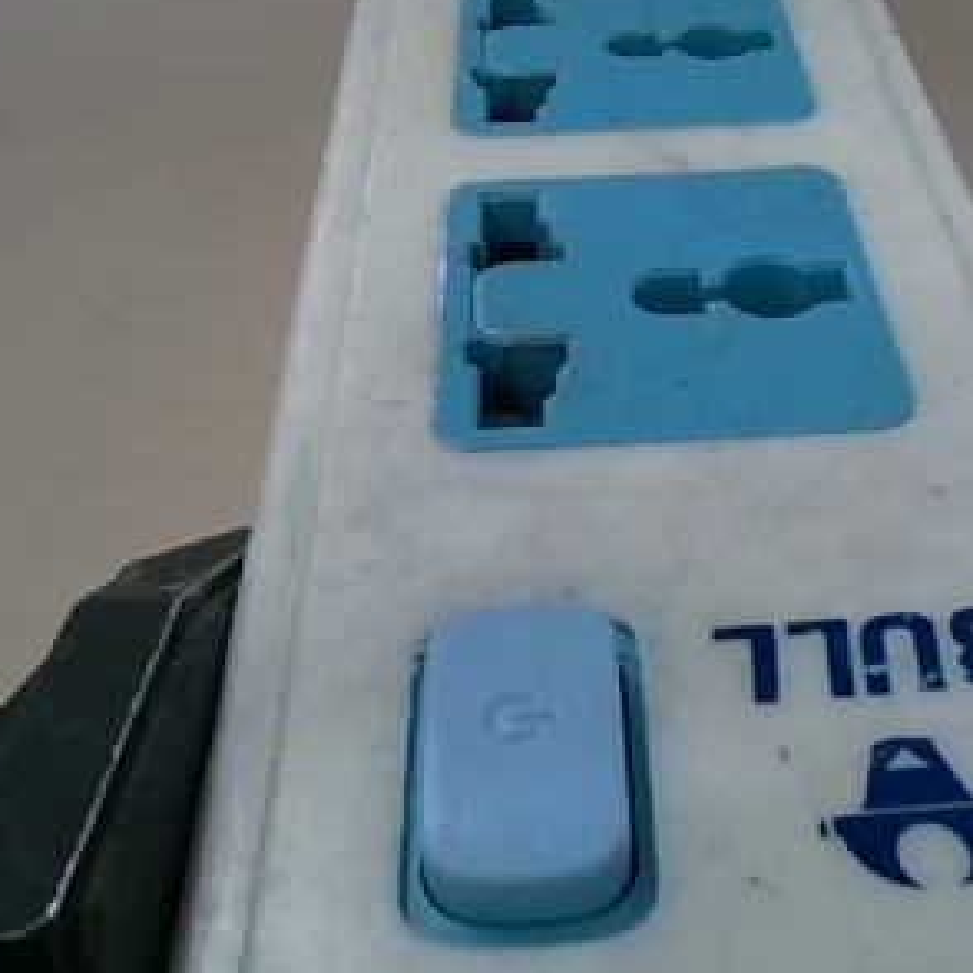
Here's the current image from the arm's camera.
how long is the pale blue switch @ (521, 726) 16 mm
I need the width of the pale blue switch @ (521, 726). 10 mm
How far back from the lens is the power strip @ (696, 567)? 74 mm
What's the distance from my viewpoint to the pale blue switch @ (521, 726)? 64 mm
